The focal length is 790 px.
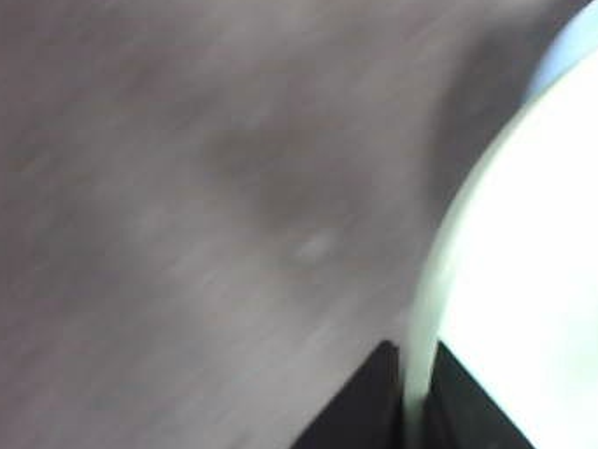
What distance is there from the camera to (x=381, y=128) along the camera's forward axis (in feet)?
0.993

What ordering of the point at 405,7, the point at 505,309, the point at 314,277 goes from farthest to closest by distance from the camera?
the point at 405,7
the point at 314,277
the point at 505,309

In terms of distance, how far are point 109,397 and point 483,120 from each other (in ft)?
0.553

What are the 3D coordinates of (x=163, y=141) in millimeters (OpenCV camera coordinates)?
(-47, -30, 289)

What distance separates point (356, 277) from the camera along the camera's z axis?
0.949 feet

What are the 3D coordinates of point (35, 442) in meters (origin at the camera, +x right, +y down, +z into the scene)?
(-0.079, 0.066, 0.263)

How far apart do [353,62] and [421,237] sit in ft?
0.241

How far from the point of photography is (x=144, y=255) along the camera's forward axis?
0.916 ft

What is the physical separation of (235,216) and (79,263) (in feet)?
0.172

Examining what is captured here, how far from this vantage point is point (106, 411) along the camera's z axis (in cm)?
26.7

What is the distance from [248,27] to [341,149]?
58 millimetres

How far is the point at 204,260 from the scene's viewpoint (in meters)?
0.282

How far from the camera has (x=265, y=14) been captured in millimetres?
304

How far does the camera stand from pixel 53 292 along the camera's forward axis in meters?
0.273

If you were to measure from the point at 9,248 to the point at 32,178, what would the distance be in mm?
24

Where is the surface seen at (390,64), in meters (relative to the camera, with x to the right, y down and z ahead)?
(0.035, -0.063, 0.309)

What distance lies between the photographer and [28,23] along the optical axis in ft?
0.950

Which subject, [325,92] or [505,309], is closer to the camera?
[505,309]

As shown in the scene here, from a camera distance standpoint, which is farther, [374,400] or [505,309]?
[505,309]

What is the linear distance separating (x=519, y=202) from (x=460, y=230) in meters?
0.035

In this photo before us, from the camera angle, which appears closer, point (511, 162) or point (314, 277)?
point (511, 162)

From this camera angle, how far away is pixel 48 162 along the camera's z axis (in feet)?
0.923

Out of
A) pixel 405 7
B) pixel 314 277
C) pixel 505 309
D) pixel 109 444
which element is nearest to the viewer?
pixel 505 309
